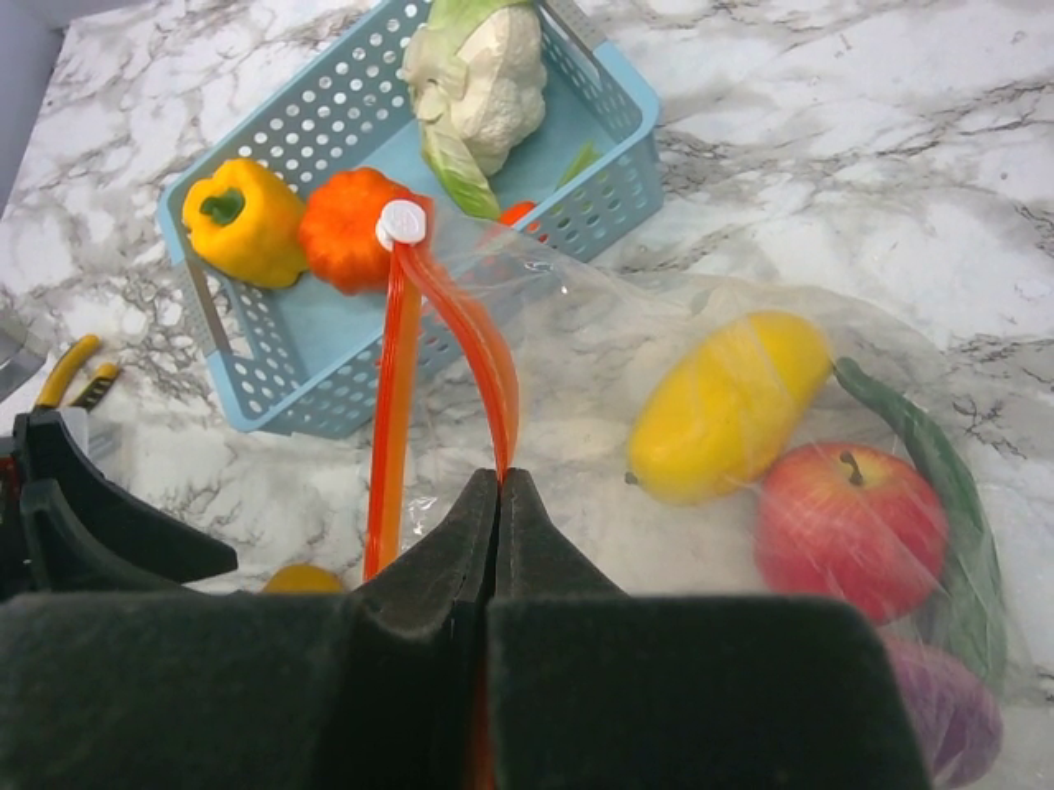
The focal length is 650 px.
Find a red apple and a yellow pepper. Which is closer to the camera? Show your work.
Red apple: at (850, 522), depth: about 25.5 cm
Yellow pepper: at (242, 214), depth: about 41.8 cm
Depths: 25.5 < 41.8
Closer: red apple
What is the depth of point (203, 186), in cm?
43.4
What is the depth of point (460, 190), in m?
0.405
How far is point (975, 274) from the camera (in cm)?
32.9
